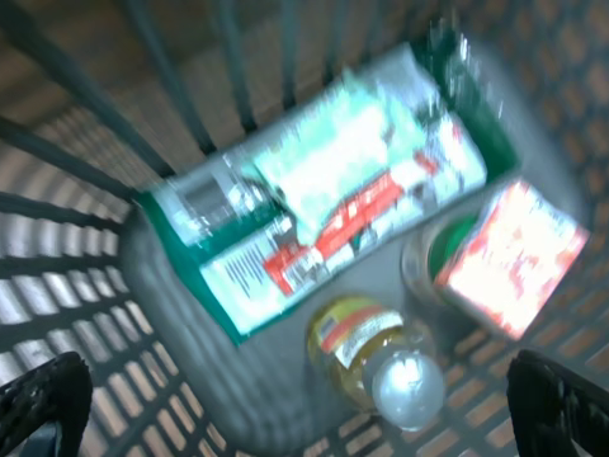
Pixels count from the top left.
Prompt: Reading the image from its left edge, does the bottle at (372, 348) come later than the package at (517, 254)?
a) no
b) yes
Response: a

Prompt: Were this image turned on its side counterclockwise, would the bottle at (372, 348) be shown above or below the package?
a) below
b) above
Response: a

